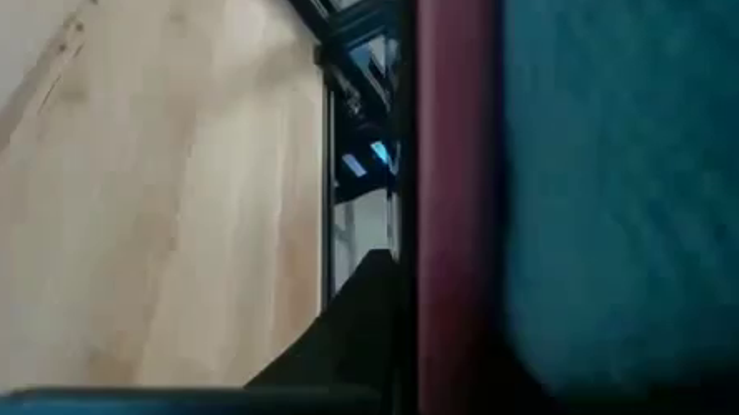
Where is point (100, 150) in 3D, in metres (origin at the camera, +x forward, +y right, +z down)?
(0.262, -0.133, -0.028)

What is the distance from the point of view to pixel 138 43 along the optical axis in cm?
31.3

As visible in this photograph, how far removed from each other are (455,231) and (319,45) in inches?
22.08

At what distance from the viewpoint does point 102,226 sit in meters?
0.25

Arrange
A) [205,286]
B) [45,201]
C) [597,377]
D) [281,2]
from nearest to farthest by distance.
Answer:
[597,377], [45,201], [205,286], [281,2]

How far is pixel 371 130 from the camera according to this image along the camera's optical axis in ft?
2.27

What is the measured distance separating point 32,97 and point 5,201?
5.4 centimetres

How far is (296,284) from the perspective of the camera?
386mm

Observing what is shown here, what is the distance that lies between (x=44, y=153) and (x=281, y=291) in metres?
0.18

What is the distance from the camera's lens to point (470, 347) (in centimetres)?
6.9

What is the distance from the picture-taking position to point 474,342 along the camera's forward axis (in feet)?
0.23

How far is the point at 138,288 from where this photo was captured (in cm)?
25.7

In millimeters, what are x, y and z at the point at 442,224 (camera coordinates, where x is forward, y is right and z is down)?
(67, 9, 2)

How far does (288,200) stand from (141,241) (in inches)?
6.21

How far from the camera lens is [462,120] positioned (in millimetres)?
65

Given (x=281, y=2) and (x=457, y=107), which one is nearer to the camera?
(x=457, y=107)

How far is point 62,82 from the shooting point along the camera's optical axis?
253mm

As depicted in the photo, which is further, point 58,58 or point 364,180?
point 364,180

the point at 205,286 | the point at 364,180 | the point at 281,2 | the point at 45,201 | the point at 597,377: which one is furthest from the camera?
the point at 364,180

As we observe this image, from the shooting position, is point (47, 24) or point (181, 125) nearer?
point (47, 24)

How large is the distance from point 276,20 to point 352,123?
198 mm

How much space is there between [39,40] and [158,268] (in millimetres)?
123

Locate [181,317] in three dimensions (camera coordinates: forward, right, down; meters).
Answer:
(0.277, -0.097, 0.057)
